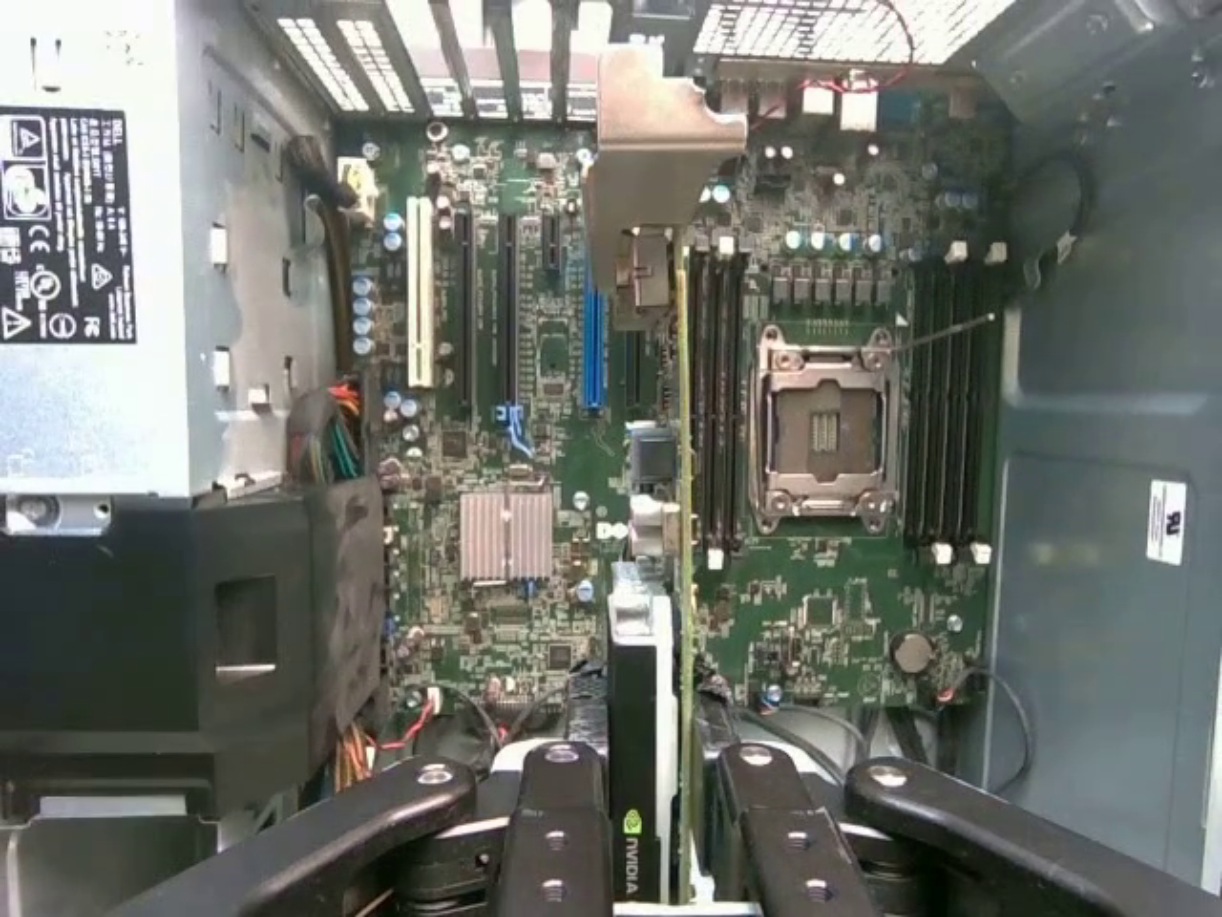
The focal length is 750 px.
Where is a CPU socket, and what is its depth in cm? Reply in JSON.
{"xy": [825, 402], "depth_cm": 37.3}
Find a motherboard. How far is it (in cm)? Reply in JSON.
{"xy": [837, 249], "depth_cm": 36.6}
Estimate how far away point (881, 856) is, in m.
0.09
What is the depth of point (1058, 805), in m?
0.33
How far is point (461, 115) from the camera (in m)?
0.35
